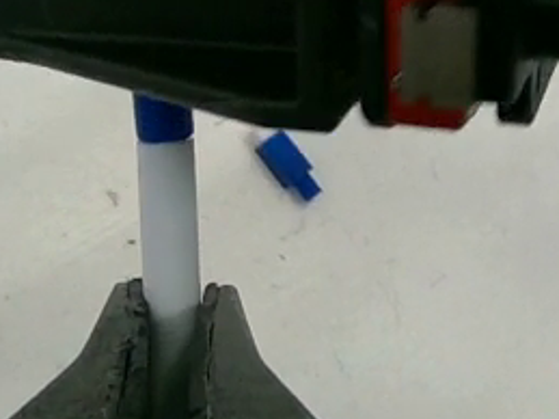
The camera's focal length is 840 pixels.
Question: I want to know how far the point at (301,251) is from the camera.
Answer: About 0.372m.

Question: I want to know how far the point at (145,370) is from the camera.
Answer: About 0.103m.

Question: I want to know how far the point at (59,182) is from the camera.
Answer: About 0.341m.

